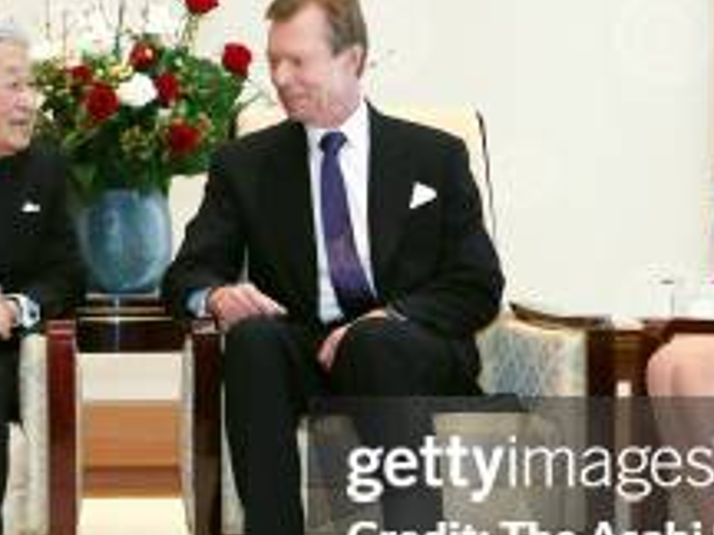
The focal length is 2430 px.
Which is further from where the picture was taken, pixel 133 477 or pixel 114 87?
pixel 133 477

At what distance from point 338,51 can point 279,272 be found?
1.56 ft

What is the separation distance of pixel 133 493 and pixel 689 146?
208 centimetres

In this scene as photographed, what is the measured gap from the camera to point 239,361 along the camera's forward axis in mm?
4823

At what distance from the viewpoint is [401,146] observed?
512cm

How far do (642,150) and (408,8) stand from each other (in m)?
0.87

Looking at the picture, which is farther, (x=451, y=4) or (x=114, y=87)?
(x=451, y=4)

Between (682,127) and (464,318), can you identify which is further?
(682,127)

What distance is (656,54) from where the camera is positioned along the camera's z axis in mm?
7793

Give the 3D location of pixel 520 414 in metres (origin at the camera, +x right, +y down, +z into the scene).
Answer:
(0.33, 0.30, 4.99)

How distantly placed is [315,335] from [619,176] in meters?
2.99

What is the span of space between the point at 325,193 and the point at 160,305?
0.63 meters

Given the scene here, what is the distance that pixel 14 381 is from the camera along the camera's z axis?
4.88m

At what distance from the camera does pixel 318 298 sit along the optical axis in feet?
16.6

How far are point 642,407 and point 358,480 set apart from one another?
23.2 inches

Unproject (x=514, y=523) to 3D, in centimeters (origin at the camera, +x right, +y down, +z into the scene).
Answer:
(32, 52, 502)

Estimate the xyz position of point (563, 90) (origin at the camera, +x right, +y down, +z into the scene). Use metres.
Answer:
(0.65, -0.56, 7.76)

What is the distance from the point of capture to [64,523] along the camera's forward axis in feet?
15.9

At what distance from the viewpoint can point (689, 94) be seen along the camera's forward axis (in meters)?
7.82

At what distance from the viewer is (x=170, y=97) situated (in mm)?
5464

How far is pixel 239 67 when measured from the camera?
5644mm
